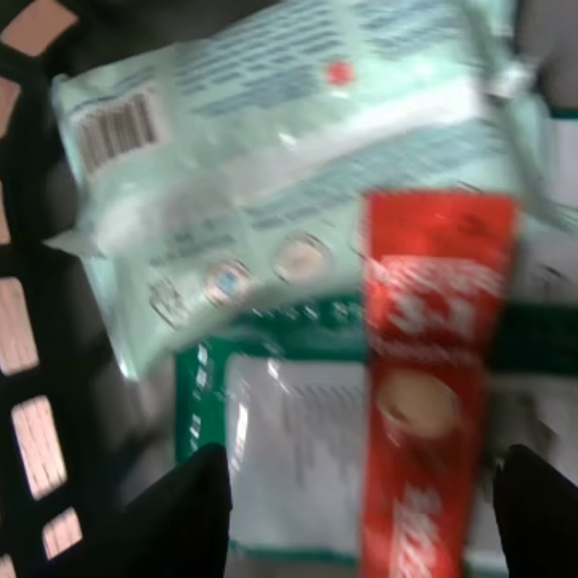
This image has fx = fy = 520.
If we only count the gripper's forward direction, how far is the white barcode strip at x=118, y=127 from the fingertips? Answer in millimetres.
62 millimetres

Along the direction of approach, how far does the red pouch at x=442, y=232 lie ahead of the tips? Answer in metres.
0.039 metres

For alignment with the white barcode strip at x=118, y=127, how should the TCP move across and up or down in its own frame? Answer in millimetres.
left 59 millimetres and up 52 millimetres

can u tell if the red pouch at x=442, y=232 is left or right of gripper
right

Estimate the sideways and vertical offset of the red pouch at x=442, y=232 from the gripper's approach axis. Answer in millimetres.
right 19 millimetres and up 33 millimetres

